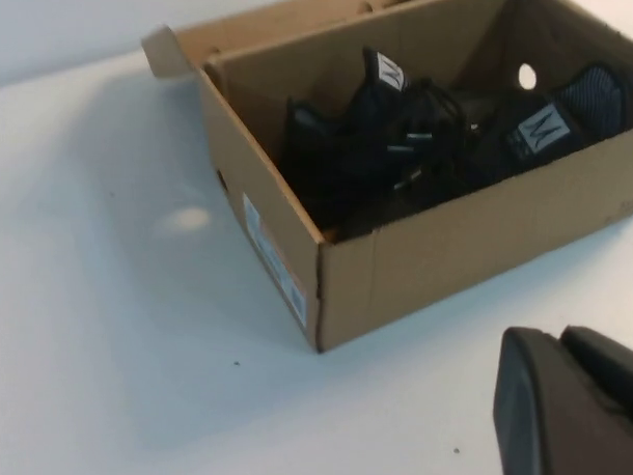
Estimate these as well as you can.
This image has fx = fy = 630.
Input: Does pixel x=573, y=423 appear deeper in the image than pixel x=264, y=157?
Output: Nope.
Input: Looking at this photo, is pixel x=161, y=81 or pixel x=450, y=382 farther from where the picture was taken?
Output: Pixel x=161, y=81.
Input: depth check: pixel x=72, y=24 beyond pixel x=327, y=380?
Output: Yep.
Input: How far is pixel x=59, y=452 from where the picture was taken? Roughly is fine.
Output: 0.41 m.
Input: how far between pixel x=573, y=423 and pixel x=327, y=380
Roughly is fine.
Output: 0.38 m.
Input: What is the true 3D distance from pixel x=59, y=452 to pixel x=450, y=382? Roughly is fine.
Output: 0.27 m.
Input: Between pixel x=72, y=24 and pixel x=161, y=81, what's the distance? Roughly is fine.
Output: 0.12 m.
